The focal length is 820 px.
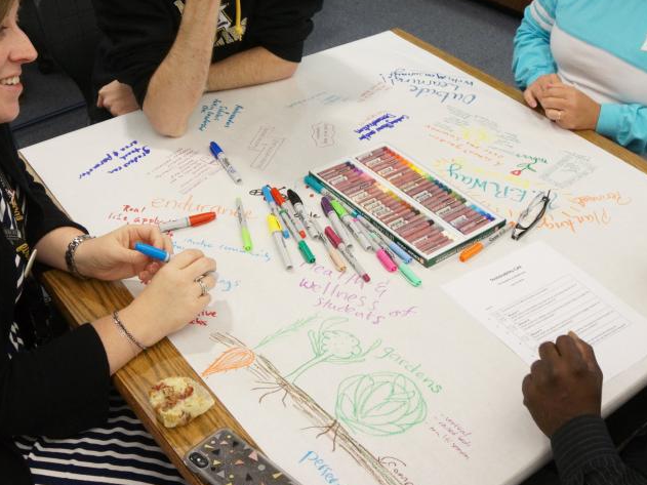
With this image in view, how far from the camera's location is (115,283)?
4.41ft

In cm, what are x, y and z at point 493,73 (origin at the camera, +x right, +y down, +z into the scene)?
(73, -73, 347)

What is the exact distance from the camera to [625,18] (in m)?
1.76

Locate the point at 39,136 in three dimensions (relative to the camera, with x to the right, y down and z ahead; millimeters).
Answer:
(-1111, -413, 3166)

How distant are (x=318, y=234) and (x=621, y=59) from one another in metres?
0.86

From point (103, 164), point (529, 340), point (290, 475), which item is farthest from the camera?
point (103, 164)

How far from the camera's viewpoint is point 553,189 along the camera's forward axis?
149 cm

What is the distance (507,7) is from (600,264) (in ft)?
9.54

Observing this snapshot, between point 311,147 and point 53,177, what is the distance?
1.63 ft

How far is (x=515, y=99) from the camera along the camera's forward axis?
1.76m

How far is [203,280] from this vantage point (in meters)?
1.25

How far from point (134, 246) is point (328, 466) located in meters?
0.49

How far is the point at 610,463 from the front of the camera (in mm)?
1050

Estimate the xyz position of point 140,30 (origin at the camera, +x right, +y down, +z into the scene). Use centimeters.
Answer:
(-39, -46, 173)

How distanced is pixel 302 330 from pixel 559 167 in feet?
2.12

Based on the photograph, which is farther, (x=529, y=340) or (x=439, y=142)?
(x=439, y=142)

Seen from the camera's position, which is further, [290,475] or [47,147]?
[47,147]

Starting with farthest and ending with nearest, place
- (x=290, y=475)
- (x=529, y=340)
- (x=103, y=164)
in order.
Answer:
(x=103, y=164), (x=529, y=340), (x=290, y=475)

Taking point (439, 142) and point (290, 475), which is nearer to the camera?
point (290, 475)

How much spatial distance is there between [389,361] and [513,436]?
193mm

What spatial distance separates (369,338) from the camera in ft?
3.91

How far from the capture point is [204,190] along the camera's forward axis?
150 centimetres

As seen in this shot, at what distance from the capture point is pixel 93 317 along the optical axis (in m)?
1.29
